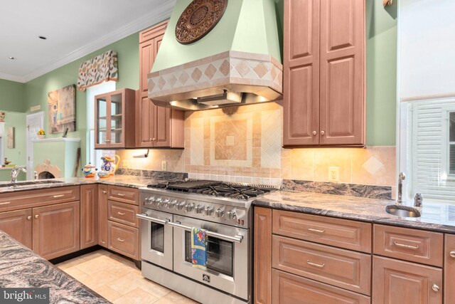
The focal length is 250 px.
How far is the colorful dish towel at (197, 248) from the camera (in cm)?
213.3
